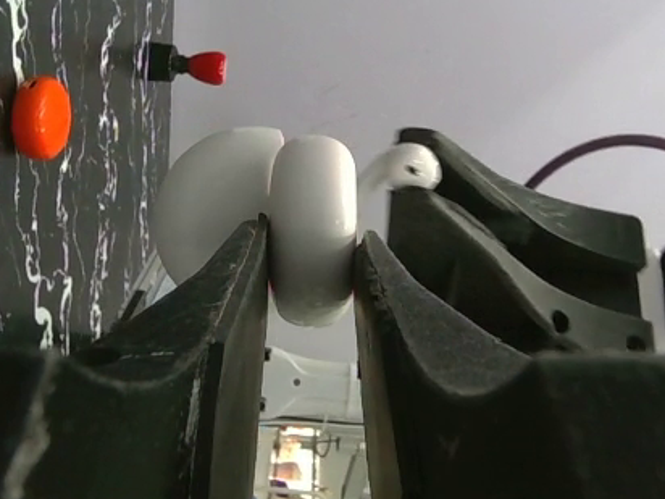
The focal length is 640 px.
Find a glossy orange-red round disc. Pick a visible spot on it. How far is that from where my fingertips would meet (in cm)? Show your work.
Where the fingertips would meet: at (309, 237), depth ≈ 14.9 cm
Glossy orange-red round disc: at (41, 120), depth ≈ 35.8 cm
Ahead = object depth - fingertip depth = 35.8 - 14.9 = 20.9 cm
Right of the fingertips ≈ -15.5 cm
Down from the fingertips ≈ -3.9 cm
Straight-line distance = √(ahead² + right² + down²) = √(20.9² + (-15.5)² + (-3.9)²) = 26.3 cm
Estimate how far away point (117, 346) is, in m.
0.076
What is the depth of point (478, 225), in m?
0.197
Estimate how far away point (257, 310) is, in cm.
12.4
